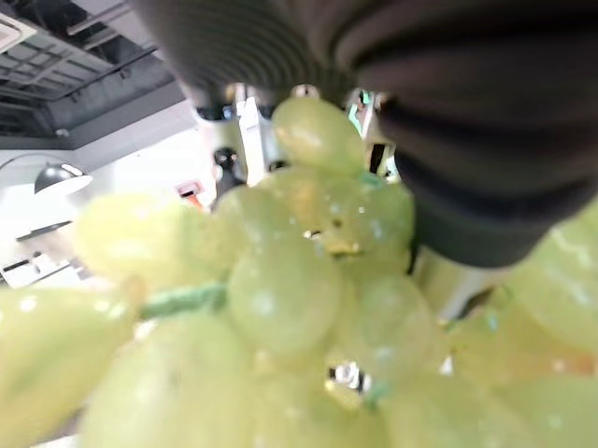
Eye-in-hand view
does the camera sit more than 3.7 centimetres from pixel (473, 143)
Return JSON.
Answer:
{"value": true}
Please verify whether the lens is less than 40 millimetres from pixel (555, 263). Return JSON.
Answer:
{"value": false}
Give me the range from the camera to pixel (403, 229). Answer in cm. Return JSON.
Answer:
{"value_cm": 7}
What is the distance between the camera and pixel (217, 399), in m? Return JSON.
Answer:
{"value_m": 0.06}
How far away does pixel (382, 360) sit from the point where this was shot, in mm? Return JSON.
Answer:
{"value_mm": 68}
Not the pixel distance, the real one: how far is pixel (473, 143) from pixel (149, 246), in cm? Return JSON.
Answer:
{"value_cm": 7}
